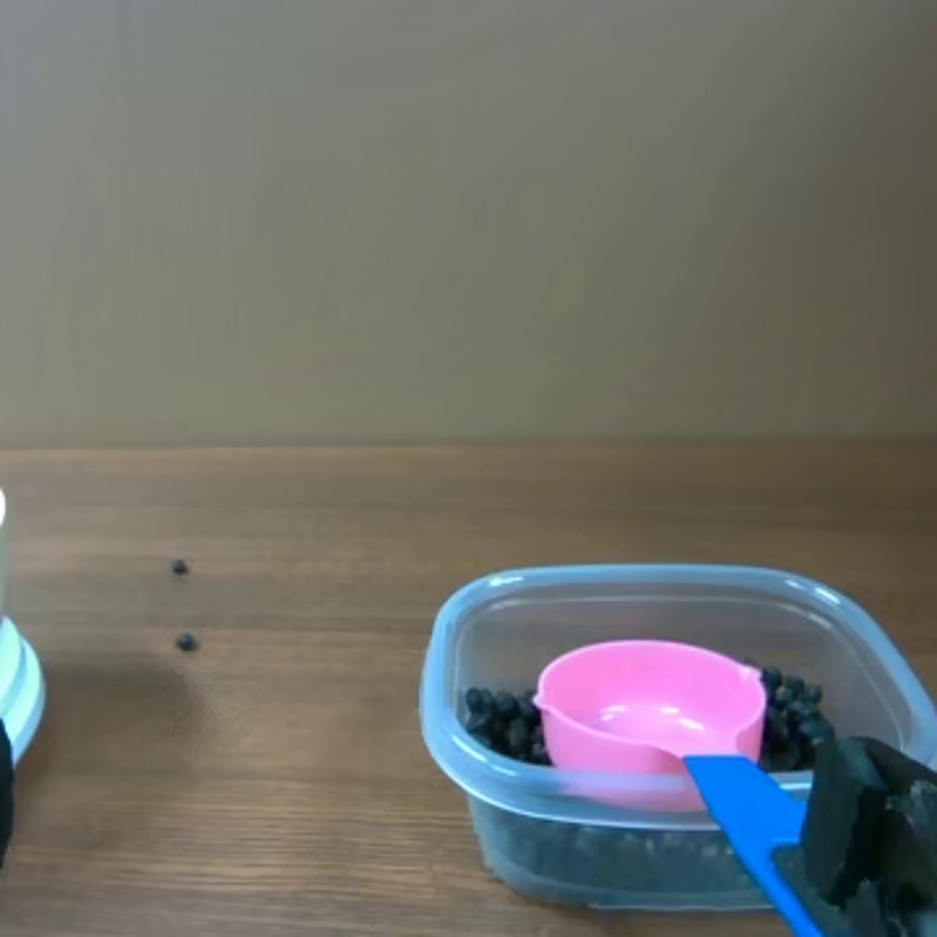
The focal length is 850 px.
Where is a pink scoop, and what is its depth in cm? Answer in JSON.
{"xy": [649, 704], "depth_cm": 29.7}
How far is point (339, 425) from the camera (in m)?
0.64
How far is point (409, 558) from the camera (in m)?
0.49
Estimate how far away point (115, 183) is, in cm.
57.2
